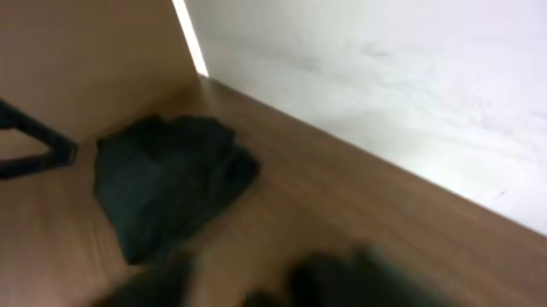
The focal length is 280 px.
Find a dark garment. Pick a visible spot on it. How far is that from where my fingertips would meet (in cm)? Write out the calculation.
Where the fingertips would meet: pixel (270, 254), depth ≈ 9.5 cm
Dark garment: pixel (175, 170), depth ≈ 38.3 cm
Ahead = object depth − fingertip depth = 38.3 − 9.5 = 28.8 cm
Right of the fingertips ≈ -13.2 cm
Down from the fingertips ≈ -1.1 cm
Distance = √(ahead² + right² + down²) = √(28.8² + (-13.2)² + (-1.1)²) = 31.7 cm
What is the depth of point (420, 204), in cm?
37.7
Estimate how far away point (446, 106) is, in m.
0.324
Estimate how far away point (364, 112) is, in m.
0.424
